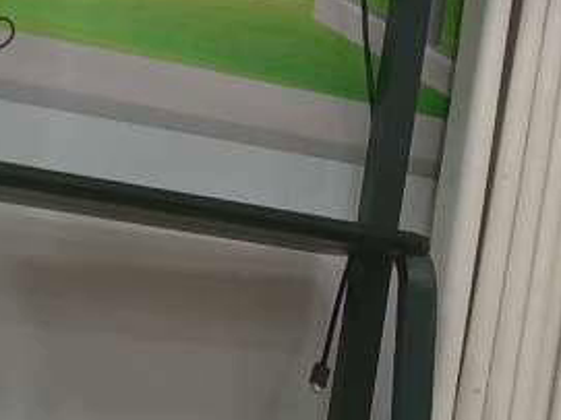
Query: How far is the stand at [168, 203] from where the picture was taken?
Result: 76.0 cm
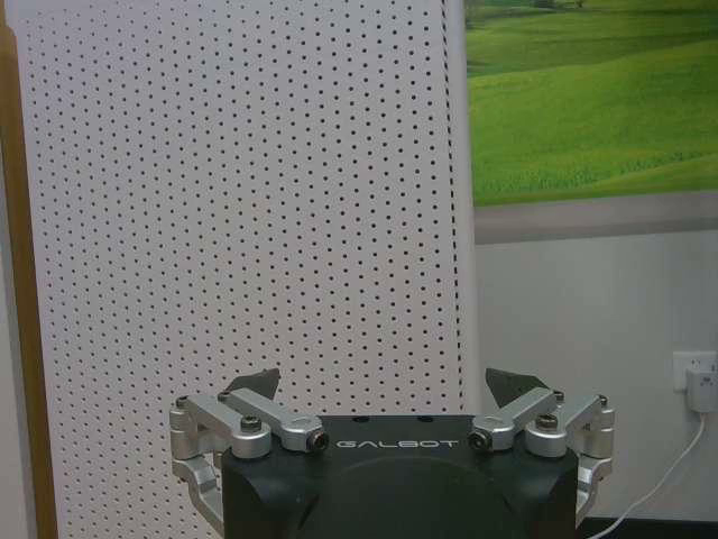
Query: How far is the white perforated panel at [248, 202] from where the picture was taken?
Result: 51.9 cm
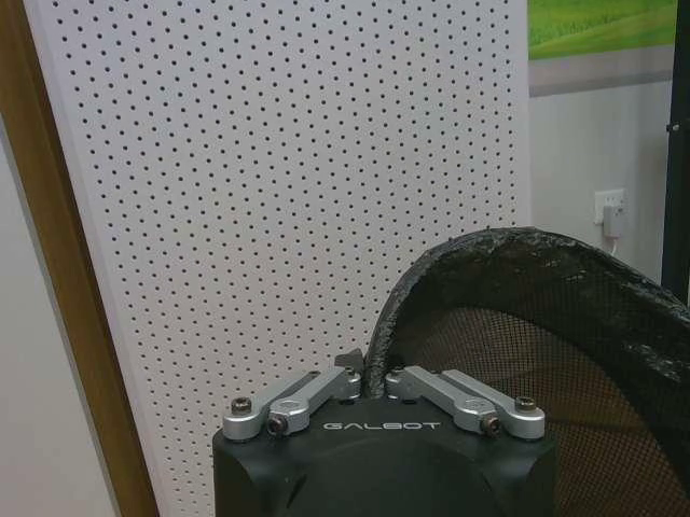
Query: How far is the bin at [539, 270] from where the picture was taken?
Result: 26.3 cm
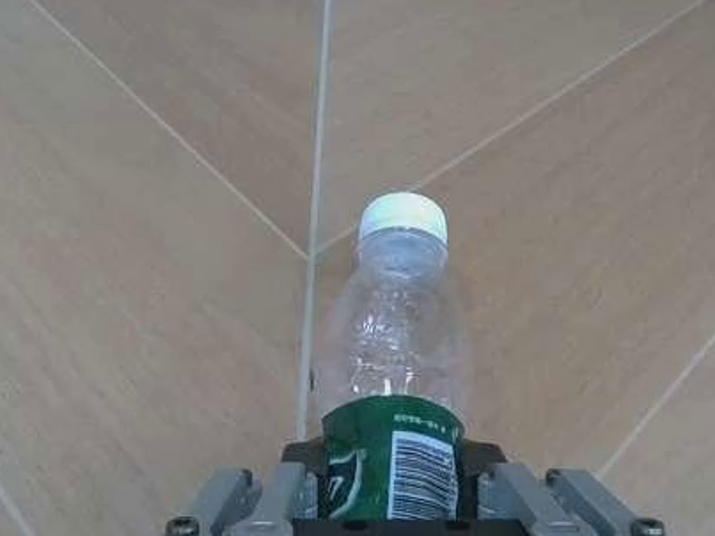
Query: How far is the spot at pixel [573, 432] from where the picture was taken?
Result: 25.7 cm
